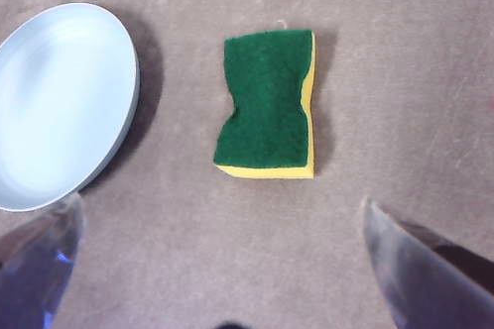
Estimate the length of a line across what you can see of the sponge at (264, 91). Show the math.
Physical size ≈ 10.2 cm
Edges: (264, 177), (265, 32)
Apparent size = √((265 − 264)² + (177 − 32)²) = 145 px
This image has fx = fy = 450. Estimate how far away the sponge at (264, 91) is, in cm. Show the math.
Distance from the camera = focal length × physical size / apparent size = 450 × 10.2 / 145 = 31.7 cm
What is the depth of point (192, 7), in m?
0.40
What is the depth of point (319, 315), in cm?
27.8
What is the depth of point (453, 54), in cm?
29.4
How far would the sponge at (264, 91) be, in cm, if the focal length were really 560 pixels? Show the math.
Distance from the camera = focal length × physical size / apparent size = 560 × 10.2 / 145 = 39.4 cm
